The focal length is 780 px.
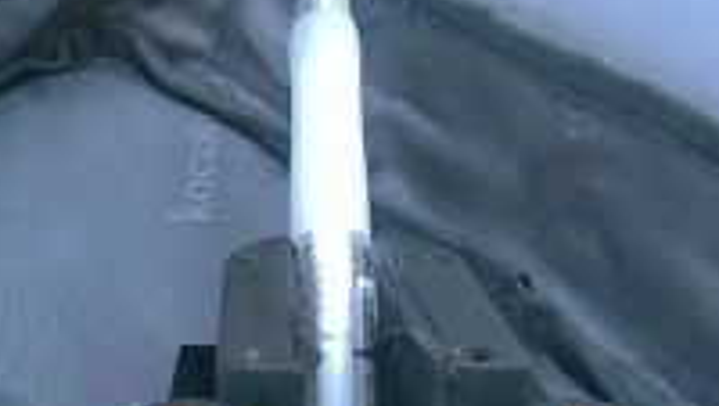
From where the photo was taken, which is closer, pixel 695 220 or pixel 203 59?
pixel 695 220

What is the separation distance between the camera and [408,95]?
0.164 metres

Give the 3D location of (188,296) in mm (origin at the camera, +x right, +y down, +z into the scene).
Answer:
(-32, 18, 144)

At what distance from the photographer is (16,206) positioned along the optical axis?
15.0 cm

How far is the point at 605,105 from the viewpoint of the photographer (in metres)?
0.142

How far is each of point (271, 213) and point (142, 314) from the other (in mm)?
34

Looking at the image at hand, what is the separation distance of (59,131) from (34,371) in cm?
5.8

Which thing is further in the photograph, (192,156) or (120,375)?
(192,156)

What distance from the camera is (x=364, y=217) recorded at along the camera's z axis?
0.105 metres

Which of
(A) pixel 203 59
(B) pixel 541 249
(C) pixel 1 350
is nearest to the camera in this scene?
(C) pixel 1 350

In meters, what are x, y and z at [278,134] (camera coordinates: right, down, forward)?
(-0.017, -0.014, 0.166)

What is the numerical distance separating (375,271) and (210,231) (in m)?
0.064

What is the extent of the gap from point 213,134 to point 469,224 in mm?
57

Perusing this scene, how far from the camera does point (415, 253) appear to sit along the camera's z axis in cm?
9.7

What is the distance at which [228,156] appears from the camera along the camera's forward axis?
0.541ft

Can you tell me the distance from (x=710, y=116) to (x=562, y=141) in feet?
0.084

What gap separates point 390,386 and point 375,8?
98 millimetres

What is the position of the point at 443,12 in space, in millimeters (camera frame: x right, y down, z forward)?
(15, -36, 154)

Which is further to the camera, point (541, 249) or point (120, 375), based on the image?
point (541, 249)

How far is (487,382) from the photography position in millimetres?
73

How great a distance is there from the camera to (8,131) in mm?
162

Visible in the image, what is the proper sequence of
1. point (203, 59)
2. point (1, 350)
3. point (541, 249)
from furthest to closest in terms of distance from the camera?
point (203, 59)
point (541, 249)
point (1, 350)

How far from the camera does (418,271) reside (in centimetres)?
9.2
